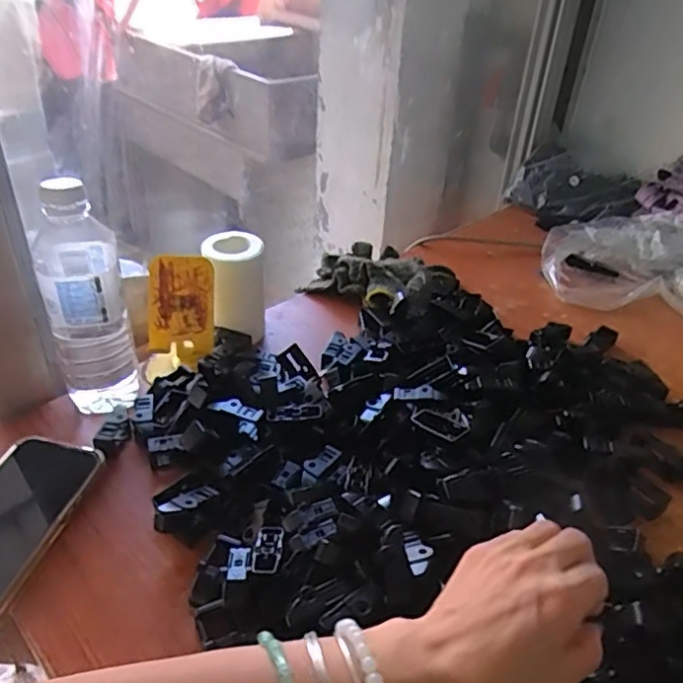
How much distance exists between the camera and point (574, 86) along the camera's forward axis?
1004 mm

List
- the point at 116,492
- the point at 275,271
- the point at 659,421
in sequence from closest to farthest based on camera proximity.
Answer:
the point at 116,492
the point at 659,421
the point at 275,271

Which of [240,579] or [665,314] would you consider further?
[665,314]

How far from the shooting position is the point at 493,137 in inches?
45.05

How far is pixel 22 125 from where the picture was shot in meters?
0.519

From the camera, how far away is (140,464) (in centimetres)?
52.9

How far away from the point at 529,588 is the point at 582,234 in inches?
26.43

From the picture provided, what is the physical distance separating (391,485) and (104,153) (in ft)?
1.248

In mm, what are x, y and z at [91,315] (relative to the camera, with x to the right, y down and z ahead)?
(-208, -22, 508)

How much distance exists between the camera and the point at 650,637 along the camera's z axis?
388 millimetres

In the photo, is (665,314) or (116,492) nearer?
(116,492)

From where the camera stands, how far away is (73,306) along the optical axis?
50.2 centimetres

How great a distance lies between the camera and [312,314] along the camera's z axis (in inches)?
29.05

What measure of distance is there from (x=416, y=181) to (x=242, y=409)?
80.1cm

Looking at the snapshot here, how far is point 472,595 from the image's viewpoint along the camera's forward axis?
30.9 centimetres

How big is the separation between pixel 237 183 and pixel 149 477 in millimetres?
1121

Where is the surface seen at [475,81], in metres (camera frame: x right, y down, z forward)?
(0.257, -0.499, 1.172)

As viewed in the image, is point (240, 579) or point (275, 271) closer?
point (240, 579)

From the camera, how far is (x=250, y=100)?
1372 millimetres

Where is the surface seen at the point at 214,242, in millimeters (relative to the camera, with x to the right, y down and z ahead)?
(-132, -104, 637)

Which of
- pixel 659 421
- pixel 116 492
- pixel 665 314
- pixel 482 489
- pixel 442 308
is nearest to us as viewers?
pixel 482 489

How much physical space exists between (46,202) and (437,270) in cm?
46.9

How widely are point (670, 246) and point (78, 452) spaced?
0.761 meters
